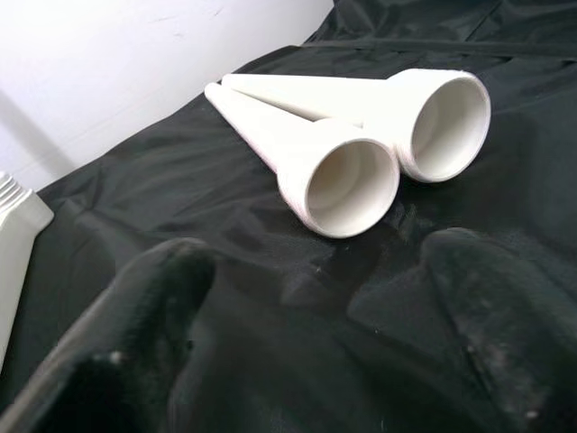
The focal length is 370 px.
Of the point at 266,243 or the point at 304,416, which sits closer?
the point at 304,416

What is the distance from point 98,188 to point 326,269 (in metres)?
0.34

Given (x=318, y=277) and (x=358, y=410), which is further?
(x=318, y=277)

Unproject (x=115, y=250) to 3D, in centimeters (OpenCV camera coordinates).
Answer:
(-12.0, 2.6, 25.2)

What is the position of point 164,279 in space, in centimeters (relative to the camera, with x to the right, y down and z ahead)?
(-2.5, 1.3, 7.4)

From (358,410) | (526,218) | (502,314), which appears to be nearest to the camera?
(502,314)

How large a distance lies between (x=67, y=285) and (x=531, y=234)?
273 mm

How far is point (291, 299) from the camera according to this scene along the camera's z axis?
156 millimetres

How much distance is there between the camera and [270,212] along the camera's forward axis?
21.5 cm

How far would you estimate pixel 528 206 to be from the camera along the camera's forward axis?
15.0 cm

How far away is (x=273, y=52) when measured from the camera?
0.61 m

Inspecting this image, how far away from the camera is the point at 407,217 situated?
174mm

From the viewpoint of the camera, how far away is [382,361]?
11.5 cm

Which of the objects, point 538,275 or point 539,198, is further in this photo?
point 539,198

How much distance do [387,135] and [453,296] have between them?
0.09 metres

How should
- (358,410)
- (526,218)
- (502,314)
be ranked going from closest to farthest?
(502,314)
(358,410)
(526,218)

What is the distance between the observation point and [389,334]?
12.3 centimetres

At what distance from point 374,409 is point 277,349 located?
0.135ft

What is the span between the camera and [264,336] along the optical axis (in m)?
0.14

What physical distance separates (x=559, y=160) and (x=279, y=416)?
163 millimetres

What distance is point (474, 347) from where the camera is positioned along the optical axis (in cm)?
7.4

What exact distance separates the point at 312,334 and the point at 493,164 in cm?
12.5

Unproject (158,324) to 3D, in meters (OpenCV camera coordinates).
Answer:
(-0.024, 0.020, 0.067)
